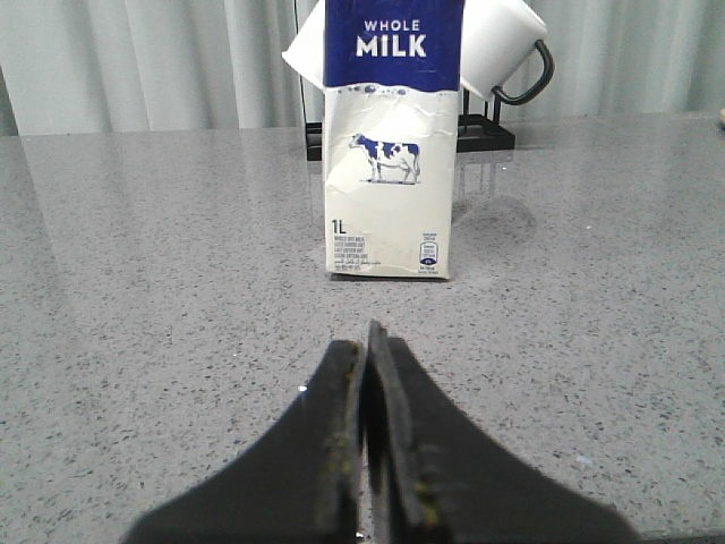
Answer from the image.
**Question:** how far left or right do the fingers have to go to be in line with the milk located at (390,146)
**Answer:** About 1.8 centimetres to the right, I think.

**Question:** Along the approach direction, how far must the gripper still advance to reach the milk located at (390,146)?
**Answer:** 20.1 centimetres from the fingertips.

**Question:** camera image wise should i go up or down to be aiming at the milk located at (390,146)
**Answer:** Up, in the camera frame.

